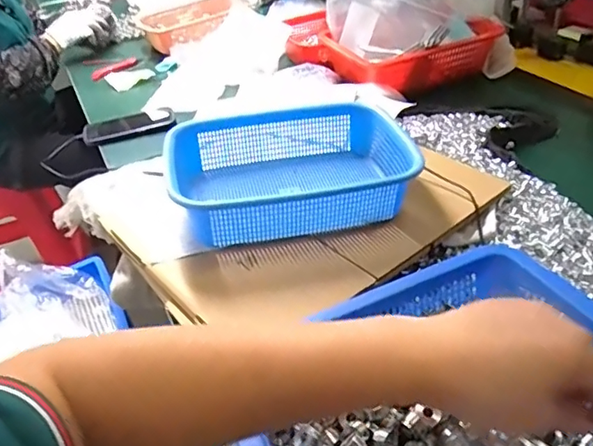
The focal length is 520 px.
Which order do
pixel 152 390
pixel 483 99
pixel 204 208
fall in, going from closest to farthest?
pixel 152 390
pixel 204 208
pixel 483 99

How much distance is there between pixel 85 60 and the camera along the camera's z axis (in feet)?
4.202

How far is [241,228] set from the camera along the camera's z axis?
1.867 feet

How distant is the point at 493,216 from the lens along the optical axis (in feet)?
2.075

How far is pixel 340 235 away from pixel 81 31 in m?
0.968

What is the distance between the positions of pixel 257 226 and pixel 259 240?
2.0 centimetres

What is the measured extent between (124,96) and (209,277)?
71.2cm

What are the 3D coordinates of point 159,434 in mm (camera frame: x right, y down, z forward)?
(-76, 117, 289)

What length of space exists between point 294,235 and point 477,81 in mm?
632

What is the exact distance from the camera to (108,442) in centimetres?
28.5

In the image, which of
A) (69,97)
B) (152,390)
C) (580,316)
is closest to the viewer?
(152,390)

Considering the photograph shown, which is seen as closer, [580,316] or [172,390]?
[172,390]

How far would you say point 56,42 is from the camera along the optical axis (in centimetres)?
119.2

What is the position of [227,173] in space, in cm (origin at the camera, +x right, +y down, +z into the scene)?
(-9.3, -6.7, 70.7)

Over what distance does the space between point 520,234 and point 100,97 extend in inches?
35.77

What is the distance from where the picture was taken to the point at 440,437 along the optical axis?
0.395 m

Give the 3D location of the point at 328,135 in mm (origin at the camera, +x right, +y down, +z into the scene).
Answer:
(44, -120, 722)

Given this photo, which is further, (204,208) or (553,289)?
(204,208)

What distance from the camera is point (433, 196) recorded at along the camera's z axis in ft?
2.098

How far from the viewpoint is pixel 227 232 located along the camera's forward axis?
0.567 m

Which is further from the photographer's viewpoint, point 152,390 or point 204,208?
point 204,208

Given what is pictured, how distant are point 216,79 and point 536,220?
2.308 ft

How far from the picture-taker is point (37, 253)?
1508 mm
